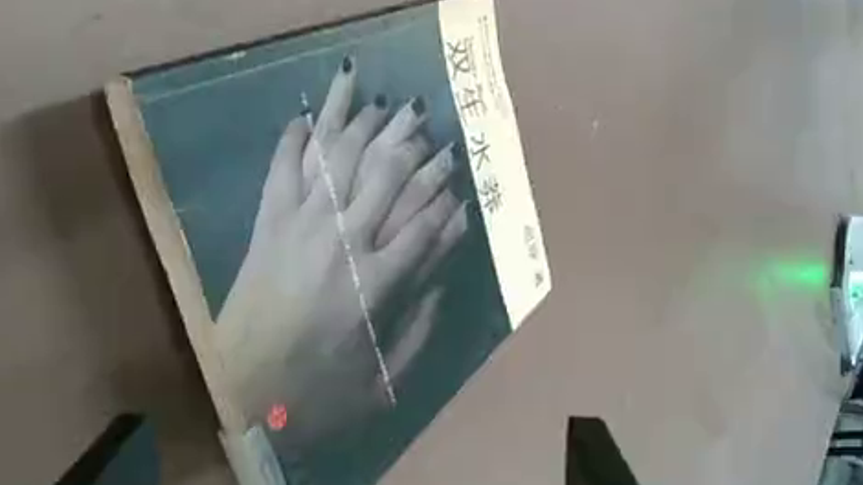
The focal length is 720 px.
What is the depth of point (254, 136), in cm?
22.7
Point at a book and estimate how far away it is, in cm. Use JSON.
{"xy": [333, 186], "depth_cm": 25.7}
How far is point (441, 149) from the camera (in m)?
0.313
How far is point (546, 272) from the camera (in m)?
0.382
